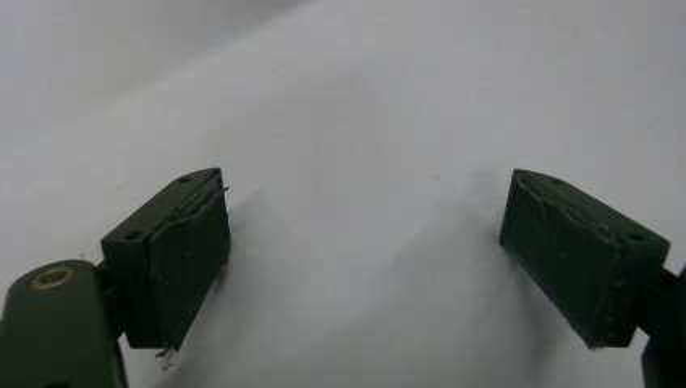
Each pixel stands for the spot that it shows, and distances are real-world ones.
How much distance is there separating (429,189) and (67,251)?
10.9 centimetres

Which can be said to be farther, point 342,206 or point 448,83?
point 448,83

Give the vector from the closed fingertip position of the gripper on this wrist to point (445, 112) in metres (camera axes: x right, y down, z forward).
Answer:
(0.027, -0.031, 0.013)

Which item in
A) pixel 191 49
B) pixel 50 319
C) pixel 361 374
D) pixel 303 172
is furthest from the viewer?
pixel 191 49

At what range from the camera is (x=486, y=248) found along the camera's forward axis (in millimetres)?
104

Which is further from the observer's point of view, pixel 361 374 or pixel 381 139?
pixel 381 139

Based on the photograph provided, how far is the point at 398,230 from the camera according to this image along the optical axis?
0.105 metres

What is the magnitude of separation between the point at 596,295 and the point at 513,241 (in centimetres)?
2.7

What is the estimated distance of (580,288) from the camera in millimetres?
68

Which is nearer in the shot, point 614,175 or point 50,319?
point 50,319

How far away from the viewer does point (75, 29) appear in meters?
0.139

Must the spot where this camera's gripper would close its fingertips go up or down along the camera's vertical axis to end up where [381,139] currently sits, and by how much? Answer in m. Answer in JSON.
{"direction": "up", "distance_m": 0.020}

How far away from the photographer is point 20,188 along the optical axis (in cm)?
10.9

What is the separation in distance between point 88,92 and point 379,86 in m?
0.105

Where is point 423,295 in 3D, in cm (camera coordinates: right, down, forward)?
(2.2, 2.8, 9.7)

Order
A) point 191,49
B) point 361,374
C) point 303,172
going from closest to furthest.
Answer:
1. point 361,374
2. point 303,172
3. point 191,49

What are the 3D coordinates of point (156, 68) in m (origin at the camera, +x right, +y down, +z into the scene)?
(-0.070, -0.047, 0.131)

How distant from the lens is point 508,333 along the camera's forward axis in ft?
0.306

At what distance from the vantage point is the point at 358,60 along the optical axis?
0.134 meters

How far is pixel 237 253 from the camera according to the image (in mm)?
101

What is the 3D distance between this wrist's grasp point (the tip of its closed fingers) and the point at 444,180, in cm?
2.4

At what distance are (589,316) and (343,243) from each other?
0.060 metres

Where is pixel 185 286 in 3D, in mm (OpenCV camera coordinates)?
(-32, 19, 70)

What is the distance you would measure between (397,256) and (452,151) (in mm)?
42

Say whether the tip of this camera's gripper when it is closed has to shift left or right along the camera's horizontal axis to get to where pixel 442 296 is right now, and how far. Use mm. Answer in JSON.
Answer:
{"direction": "right", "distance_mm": 18}

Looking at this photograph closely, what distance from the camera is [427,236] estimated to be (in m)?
0.105

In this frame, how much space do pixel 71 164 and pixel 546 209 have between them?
138 mm
